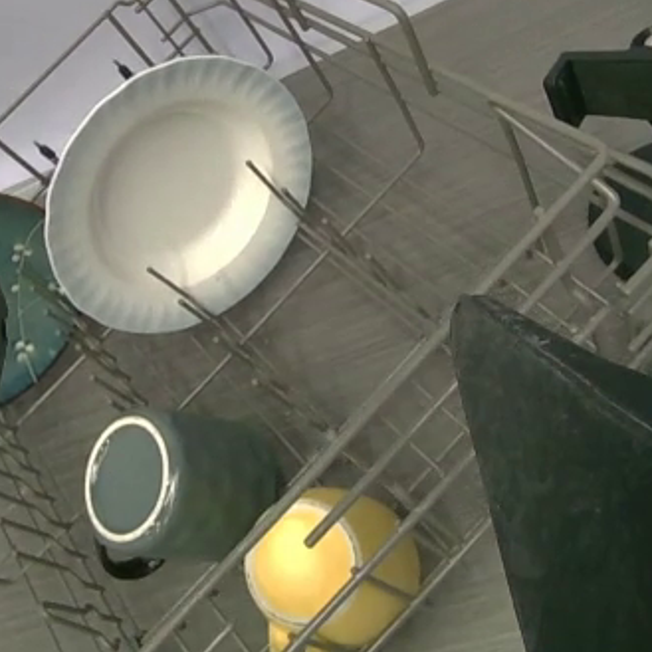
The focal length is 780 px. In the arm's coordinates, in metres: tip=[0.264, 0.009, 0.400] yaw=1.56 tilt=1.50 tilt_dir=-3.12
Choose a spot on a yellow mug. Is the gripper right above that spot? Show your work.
Yellow mug: pixel (290, 577)
Spot straight below the gripper: (574, 606)
Offset right in the image ≈ -0.102 m
Offset up in the image ≈ 0.000 m
Image right, in the arm's axes = (cos(yaw), sin(yaw)) = (cos(1.56), sin(1.56)) = (0.011, 1.000)
Image up, in the arm's axes = (-sin(yaw), cos(yaw)) = (-1.000, 0.011)
Move = offset right × image right + offset up × image up = -0.102 × (0.011, 1.000) + 0.000 × (-1.000, 0.011) = (-0.001, -0.102) m
Target = tip + move = (0.264, 0.009) + (-0.001, -0.102) = (0.263, -0.093) m
Length of the move = √((-0.001)² + (-0.102)²) = 0.102 m
Lined up (within 0.02 m)? 0.102 ≥ 0.02, so no
